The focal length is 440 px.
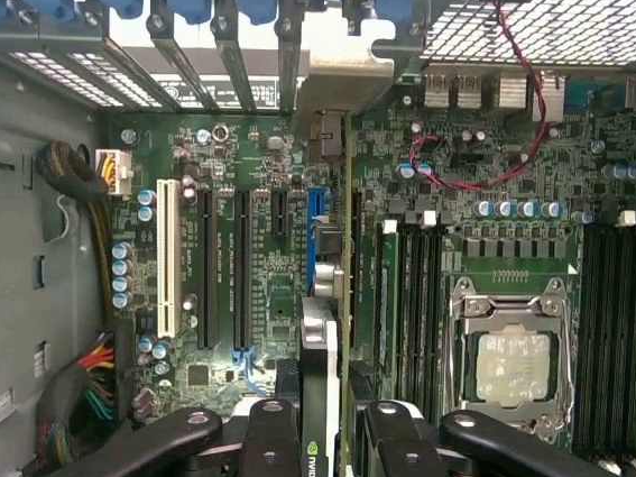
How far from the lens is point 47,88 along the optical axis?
7.35 inches

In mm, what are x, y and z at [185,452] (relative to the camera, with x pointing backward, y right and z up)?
(-88, -27, -44)

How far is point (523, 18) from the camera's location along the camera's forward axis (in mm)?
166

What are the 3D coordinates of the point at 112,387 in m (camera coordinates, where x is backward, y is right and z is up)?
(-0.228, -0.108, -0.079)

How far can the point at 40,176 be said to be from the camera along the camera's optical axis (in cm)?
18.6

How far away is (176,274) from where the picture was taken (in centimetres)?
24.1

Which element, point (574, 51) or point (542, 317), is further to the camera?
point (542, 317)

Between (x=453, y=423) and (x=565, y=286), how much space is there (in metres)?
0.205

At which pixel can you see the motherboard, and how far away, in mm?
(269, 183), 250 mm

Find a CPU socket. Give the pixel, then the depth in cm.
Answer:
(515,365), 26.1 cm

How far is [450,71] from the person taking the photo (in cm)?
22.7

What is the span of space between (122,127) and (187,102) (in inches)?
1.82

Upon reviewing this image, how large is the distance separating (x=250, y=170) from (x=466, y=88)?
125 mm

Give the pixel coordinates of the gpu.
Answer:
(324, 330)

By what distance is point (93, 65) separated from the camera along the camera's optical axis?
162mm

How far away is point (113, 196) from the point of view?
0.244 m

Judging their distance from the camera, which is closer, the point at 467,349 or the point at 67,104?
the point at 67,104

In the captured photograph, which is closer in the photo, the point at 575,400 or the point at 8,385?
the point at 8,385

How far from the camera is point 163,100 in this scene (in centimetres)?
21.8

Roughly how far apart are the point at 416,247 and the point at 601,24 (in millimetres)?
132
